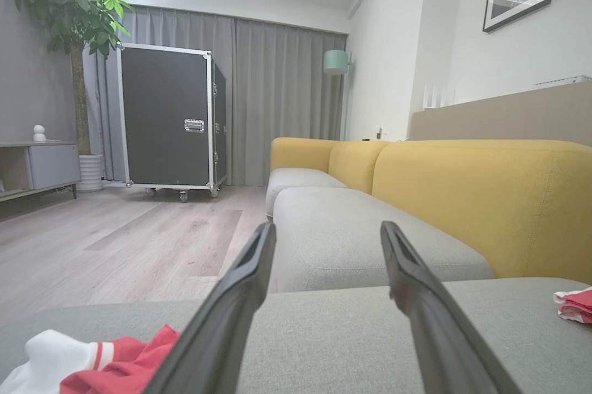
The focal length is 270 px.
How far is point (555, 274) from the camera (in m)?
0.72
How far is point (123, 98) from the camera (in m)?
2.10
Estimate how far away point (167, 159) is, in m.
2.29
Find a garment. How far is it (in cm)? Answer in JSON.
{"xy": [102, 361], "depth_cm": 22.3}
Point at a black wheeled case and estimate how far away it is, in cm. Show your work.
Position in the image: (167, 114)
Edge pixels: (171, 47), (171, 189)
Size in pixels = 189 - 47 = 142 px
Physical size: about 116.4 cm
Distance = focal length * physical size / size in pixels = 270 * 116.4 / 142 = 221.3 cm
